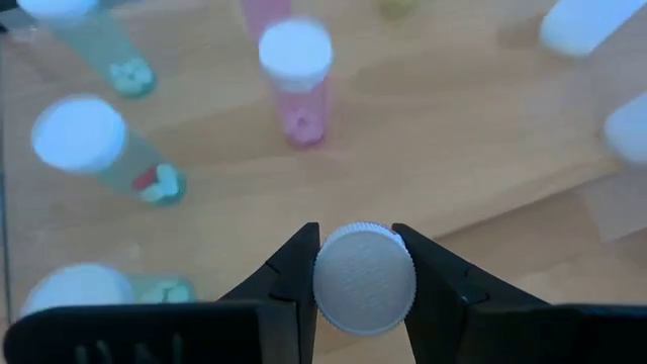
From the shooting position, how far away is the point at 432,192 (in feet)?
0.550

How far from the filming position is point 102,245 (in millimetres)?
158

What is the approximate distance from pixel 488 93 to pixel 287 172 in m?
0.122

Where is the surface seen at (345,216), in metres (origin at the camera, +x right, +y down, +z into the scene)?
(0.009, 0.016, 0.164)

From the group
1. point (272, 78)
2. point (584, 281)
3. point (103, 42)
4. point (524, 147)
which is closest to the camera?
point (272, 78)

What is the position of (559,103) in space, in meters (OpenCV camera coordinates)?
(0.131, -0.046, 0.182)

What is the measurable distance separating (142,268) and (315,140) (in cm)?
10.5

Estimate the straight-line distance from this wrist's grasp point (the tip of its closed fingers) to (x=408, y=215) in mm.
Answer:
63

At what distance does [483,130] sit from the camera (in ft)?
0.583

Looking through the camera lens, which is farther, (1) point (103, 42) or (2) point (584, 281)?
(2) point (584, 281)

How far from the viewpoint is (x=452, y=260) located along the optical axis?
77 mm

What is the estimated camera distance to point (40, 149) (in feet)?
0.347

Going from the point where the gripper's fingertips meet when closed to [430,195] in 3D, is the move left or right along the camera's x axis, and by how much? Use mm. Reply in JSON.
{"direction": "right", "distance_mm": 43}

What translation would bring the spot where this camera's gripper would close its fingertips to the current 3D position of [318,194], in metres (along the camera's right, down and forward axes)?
(-0.014, -0.014, 0.057)

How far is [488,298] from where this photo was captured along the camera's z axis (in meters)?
0.060

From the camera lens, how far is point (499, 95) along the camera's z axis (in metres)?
0.184

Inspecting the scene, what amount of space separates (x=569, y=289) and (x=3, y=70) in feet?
1.172

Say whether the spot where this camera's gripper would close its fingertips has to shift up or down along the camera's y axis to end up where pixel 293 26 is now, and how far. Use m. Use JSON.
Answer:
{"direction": "up", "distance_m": 0.078}

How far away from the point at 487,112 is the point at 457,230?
0.069 m

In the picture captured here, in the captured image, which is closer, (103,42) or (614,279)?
(103,42)

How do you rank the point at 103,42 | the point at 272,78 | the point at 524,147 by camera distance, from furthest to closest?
the point at 524,147 → the point at 103,42 → the point at 272,78

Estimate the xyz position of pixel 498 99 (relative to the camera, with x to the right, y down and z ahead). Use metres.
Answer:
(0.097, -0.048, 0.183)

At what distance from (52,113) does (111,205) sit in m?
0.066

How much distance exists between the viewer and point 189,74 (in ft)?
0.612

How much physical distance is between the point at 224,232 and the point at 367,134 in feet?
0.293

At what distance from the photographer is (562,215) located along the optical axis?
20.9 cm

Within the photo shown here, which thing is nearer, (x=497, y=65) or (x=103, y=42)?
(x=103, y=42)
